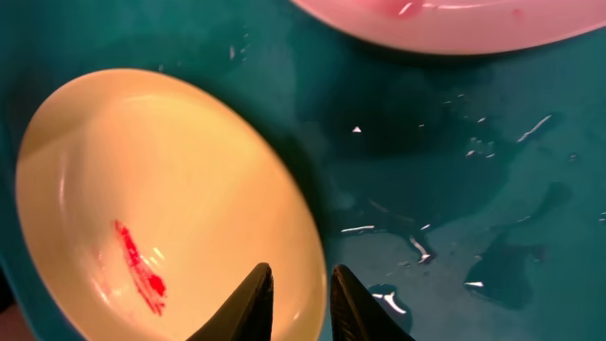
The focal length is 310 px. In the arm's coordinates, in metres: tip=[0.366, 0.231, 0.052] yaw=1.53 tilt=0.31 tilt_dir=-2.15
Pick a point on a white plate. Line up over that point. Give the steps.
White plate: at (161, 203)
Spot straight below the gripper: (332, 212)
Error right in the picture: about -0.098 m
Error up in the picture: about -0.006 m (measured in the arm's xy plane; from this camera angle, the point appears above the landing spot)
Picture right, in the arm's axes = (cos(yaw), sin(yaw)) = (cos(1.53), sin(1.53)) = (0.041, 0.999)
Picture up, in the arm's axes = (-sin(yaw), cos(yaw)) = (-0.999, 0.041)
Move = error right * picture right + error up * picture up = -0.098 * (0.041, 0.999) + (-0.006) * (-0.999, 0.041) = (0.002, -0.098) m
Target = tip + move = (0.366, 0.231) + (0.002, -0.098) = (0.368, 0.133) m
Distance to move = sqrt(0.002^2 + (-0.098)^2) = 0.098 m
Lined up to begin with (within 0.02 m)? 0.098 >= 0.02, so no
